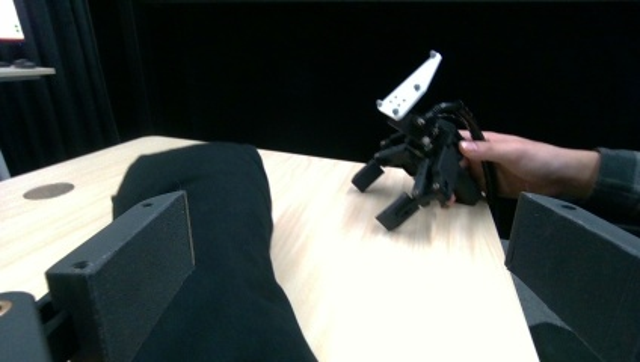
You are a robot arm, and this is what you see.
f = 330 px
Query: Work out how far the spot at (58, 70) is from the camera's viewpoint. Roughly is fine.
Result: 203 cm
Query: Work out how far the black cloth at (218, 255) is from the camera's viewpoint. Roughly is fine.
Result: 17 cm
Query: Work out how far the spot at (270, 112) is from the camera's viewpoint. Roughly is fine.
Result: 145 cm
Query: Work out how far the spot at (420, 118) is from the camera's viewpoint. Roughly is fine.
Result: 32 cm
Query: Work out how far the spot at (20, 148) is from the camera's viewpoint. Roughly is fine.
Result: 193 cm
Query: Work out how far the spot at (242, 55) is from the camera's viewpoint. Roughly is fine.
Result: 141 cm
